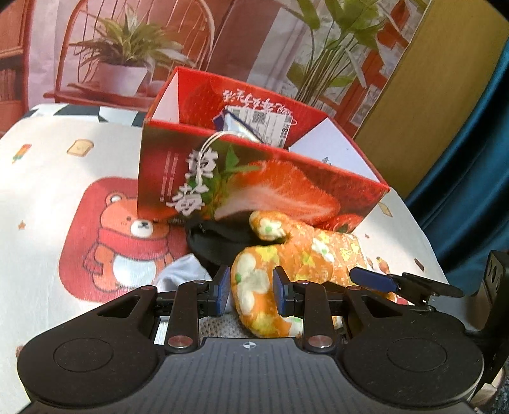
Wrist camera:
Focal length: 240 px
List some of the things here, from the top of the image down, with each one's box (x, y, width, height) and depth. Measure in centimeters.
- red strawberry cardboard box: [138, 67, 251, 165], 22.4 cm
- orange floral cloth: [231, 211, 136, 126], 23.2 cm

